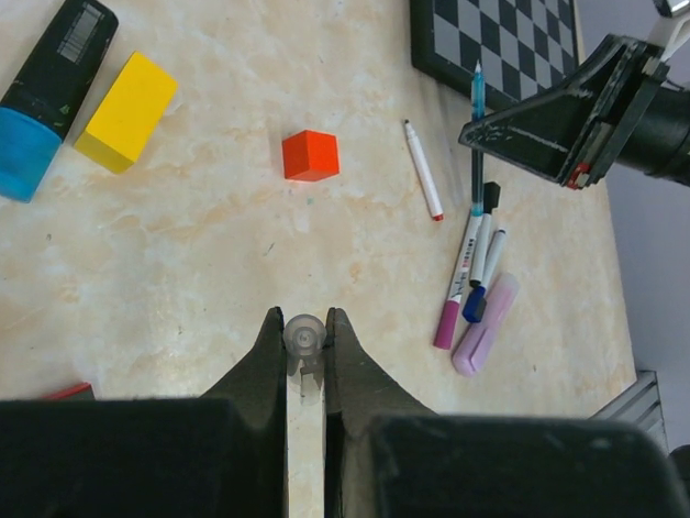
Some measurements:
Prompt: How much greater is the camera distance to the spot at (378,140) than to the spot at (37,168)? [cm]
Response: 17.6

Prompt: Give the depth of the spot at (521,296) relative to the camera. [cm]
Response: 49.3

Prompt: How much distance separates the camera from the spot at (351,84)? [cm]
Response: 35.3

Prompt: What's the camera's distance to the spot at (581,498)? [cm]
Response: 3.1

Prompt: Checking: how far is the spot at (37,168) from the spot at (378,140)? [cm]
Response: 24.1

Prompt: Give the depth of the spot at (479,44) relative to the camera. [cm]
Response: 44.9

